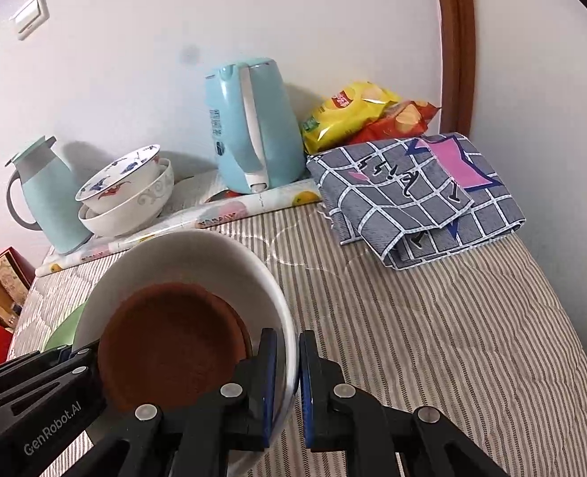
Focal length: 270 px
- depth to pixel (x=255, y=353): 11.3cm.
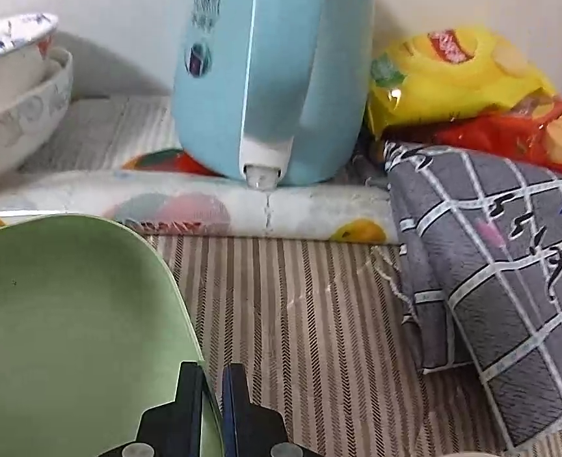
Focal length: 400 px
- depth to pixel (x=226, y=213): 23.6cm.
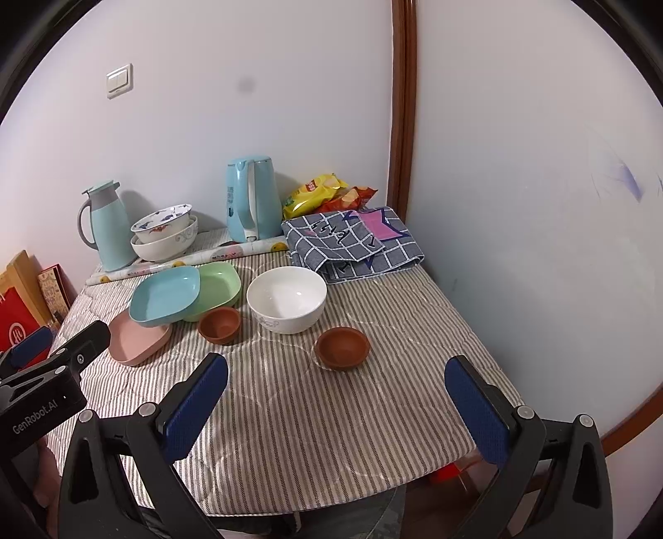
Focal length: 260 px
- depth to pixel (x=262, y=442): 25.0cm.
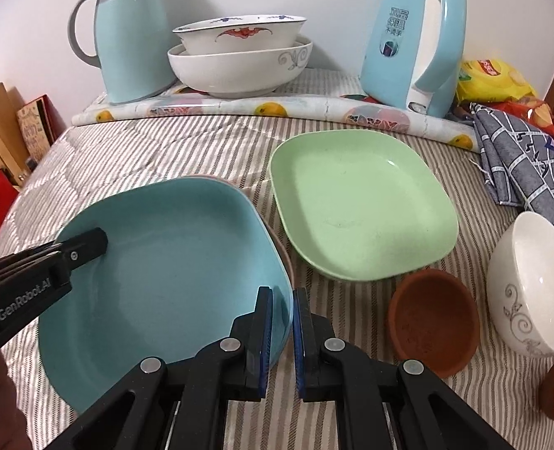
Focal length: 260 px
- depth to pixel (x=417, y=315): 14.3cm.
